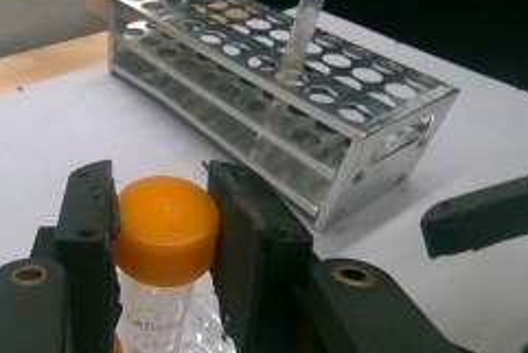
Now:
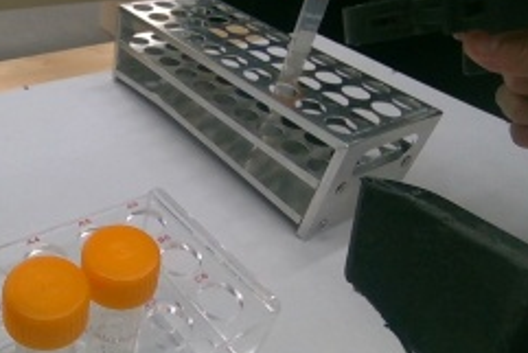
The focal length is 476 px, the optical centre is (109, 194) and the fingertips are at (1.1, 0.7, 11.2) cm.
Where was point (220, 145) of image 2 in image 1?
[224, 136]
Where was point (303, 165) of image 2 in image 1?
[317, 156]
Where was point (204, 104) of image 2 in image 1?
[206, 94]
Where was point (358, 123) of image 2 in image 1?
[372, 109]
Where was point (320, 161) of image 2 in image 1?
[334, 150]
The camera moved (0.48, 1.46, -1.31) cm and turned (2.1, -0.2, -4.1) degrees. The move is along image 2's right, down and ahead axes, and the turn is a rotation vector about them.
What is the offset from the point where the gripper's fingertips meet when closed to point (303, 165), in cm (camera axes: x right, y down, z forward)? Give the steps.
In image 1: (317, 156)
Lens distortion: small
Corrected for the turn = (317, 156) rotated by (-2.1, 0.2, 4.1) degrees = (320, 188)
Disparity in y = 188 - 165 = 23 px
Pixels from centre = 188 - 194 = -6 px
Depth = (focal length * move down - pixels from centre * move ahead) / disparity = (476 * 1.46 - (-6) * (-1.31)) / 23 = (694.96 - 7.86) / 23 = 687.1 / 23 = 29.9 cm
Right of the camera = (x - centre x) * depth / focal length = (303 - 109) * 29.9 / 476 = 12.2 cm
Down from the camera = (y - centre y) * depth / focal length = (165 - 194) * 29.9 / 476 = -1.8 cm
From the fingertips = (right, down, depth) - fingertips = (12.2, -1.8, 29.9) - (1.1, 0.7, 11.2) = (11.1, -2.5, 18.7) cm
Between the fingers? no
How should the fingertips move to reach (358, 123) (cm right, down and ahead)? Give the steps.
In image 1: (372, 109)
Lens distortion: small
Corrected for the turn = (372, 109) rotated by (-2.1, 0.2, 4.1) degrees = (378, 146)
Disparity in y = 146 - 123 = 23 px
Pixels from centre = 146 - 194 = -48 px
Depth = (focal length * move down - pixels from centre * move ahead) / disparity = (476 * 1.46 - (-48) * (-1.31)) / 23 = (694.96 - 62.88) / 23 = 632.08 / 23 = 27.5 cm
Right of the camera = (x - centre x) * depth / focal length = (358 - 109) * 27.5 / 476 = 14.4 cm
Down from the camera = (y - centre y) * depth / focal length = (123 - 194) * 27.5 / 476 = -4.1 cm
From the fingertips = (right, down, depth) - fingertips = (14.4, -4.1, 27.5) - (1.1, 0.7, 11.2) = (13.3, -4.8, 16.3) cm
Between the fingers? no
